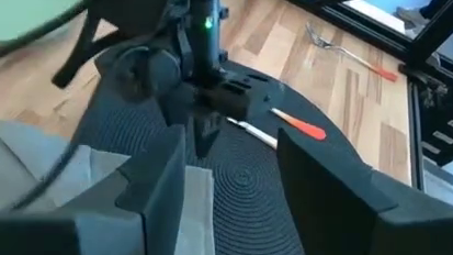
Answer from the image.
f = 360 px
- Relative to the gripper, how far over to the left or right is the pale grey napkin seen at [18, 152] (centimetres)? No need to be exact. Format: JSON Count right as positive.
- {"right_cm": -20}
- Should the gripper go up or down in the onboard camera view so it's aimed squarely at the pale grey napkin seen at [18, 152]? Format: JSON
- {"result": "down"}
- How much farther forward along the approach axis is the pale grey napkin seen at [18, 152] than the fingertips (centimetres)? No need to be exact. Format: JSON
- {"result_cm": 21}
